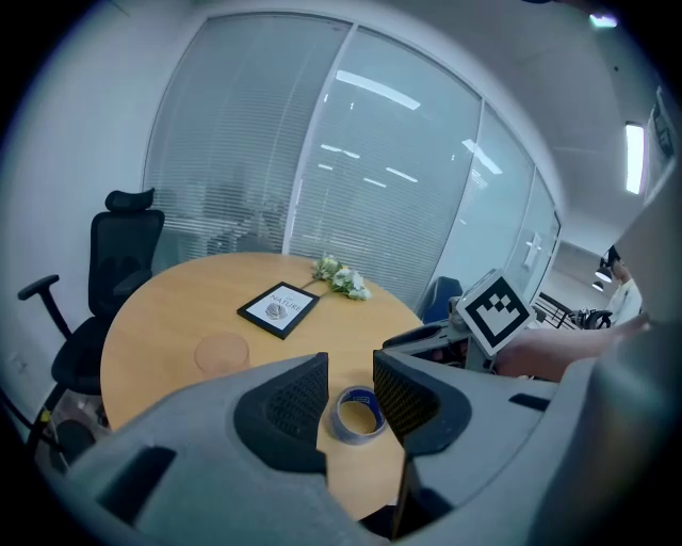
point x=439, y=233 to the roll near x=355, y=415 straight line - 116.9 centimeters
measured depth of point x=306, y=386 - 8.0 centimeters
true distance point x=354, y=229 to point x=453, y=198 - 75.4 centimeters
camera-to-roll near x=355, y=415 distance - 23.0 centimeters
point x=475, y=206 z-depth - 99.0 centimeters
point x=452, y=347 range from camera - 15.8 centimeters
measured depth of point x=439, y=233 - 103.3 centimeters
